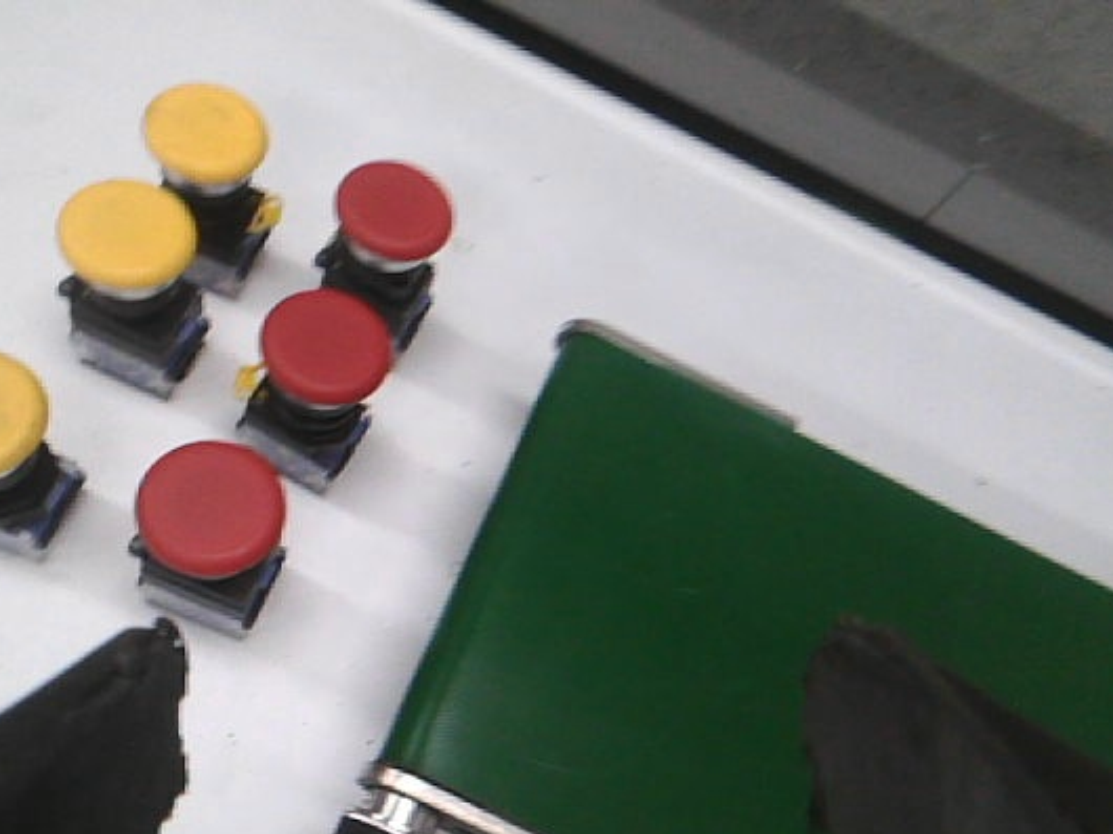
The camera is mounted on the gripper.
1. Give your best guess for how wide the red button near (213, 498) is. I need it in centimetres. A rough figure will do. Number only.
4
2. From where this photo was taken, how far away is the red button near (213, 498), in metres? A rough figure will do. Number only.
0.27
